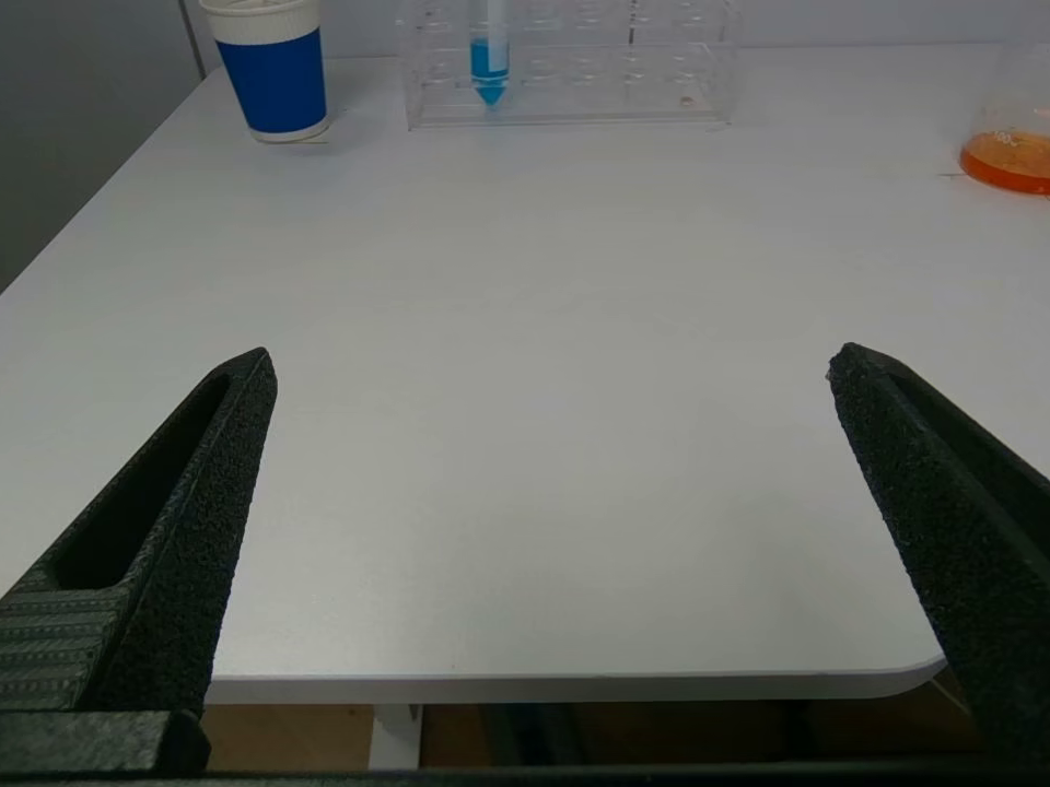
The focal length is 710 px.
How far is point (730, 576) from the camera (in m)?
0.236
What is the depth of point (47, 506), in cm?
26.8
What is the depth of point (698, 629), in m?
0.223
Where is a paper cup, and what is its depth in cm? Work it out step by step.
Location: (267, 91)
Endpoints: (229, 72), (321, 64)
Apparent span = √((321 - 229)² + (72 - 64)²) = 92 px
Real span ≈ 6.3 cm
Depth = focal length × real span / apparent span = 710 × 6.3 / 92 = 48.6 cm
